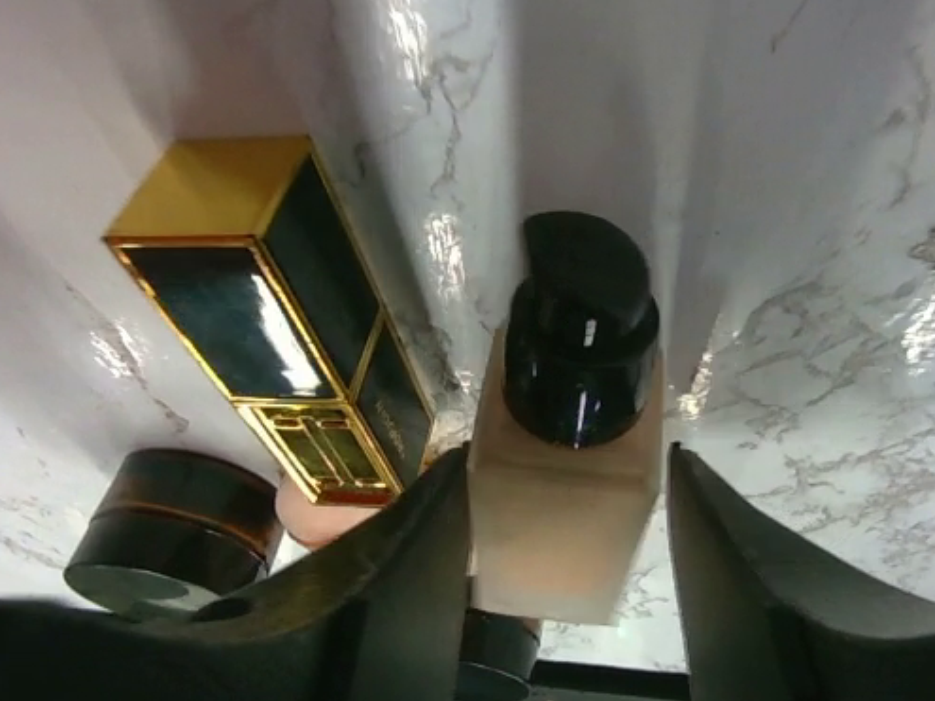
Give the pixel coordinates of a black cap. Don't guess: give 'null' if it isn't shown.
[580, 358]

